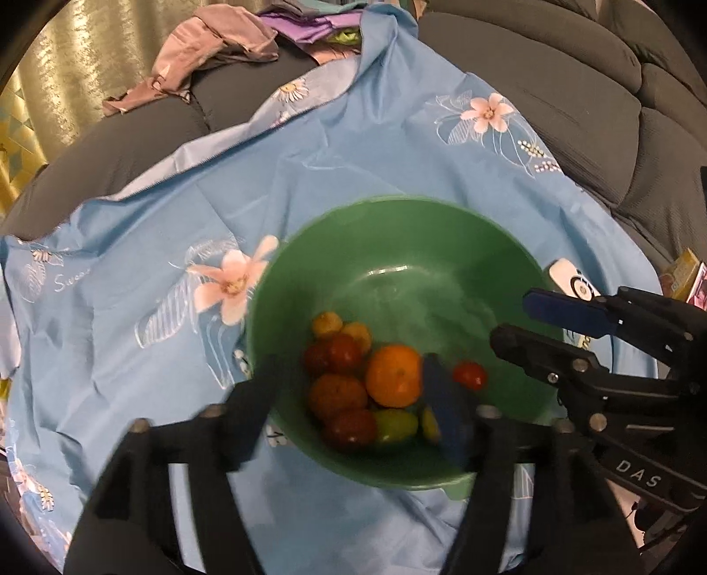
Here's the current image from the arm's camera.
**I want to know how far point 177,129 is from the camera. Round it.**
36 centimeters

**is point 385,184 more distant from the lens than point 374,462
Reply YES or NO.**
YES

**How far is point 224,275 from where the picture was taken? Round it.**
25 centimeters

